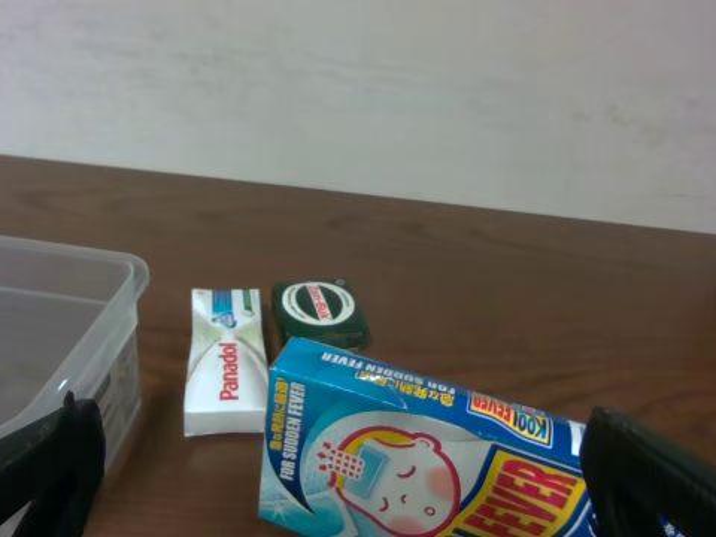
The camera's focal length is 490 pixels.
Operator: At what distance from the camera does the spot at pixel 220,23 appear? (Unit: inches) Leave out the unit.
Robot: 20.2
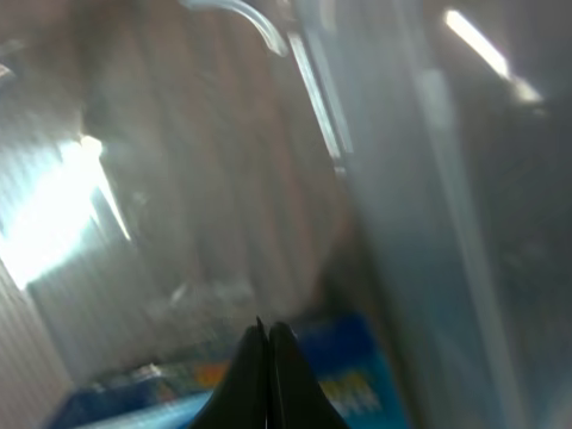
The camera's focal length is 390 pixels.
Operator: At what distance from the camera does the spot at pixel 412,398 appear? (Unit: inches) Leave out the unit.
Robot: 5.5
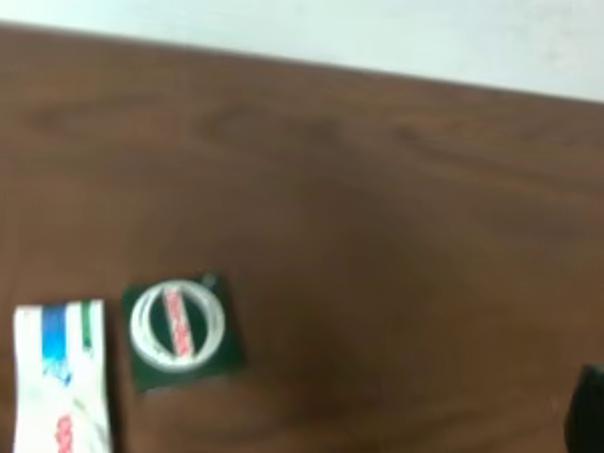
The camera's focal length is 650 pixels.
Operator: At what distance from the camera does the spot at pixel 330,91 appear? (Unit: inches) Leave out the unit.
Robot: 22.3
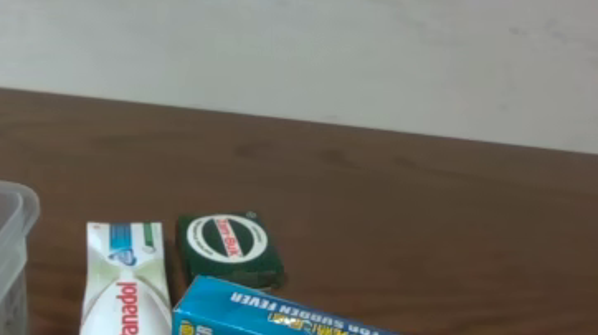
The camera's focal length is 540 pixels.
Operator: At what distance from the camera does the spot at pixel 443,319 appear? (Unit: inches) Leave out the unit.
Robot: 14.3
